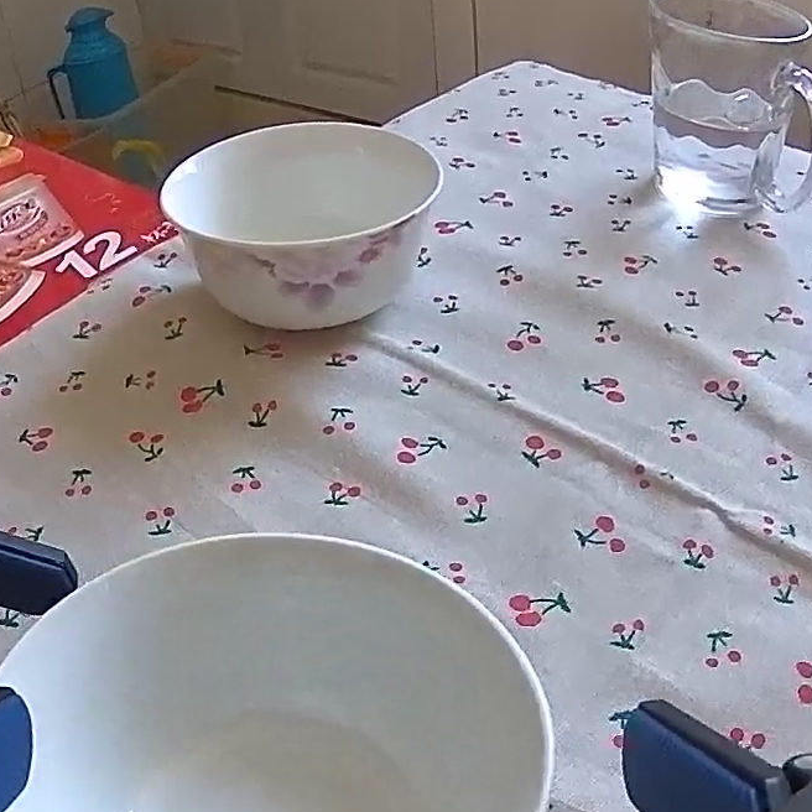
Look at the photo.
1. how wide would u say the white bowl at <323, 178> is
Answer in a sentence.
The span of the white bowl at <323, 178> from edge to edge is 0.086 metres.
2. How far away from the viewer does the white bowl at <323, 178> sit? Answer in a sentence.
The white bowl at <323, 178> lies at roughly 0.382 metres from the camera.
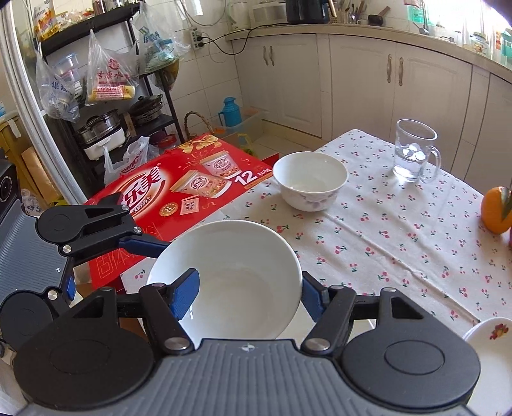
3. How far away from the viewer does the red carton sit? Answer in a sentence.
The red carton lies at roughly 0.506 metres from the camera.
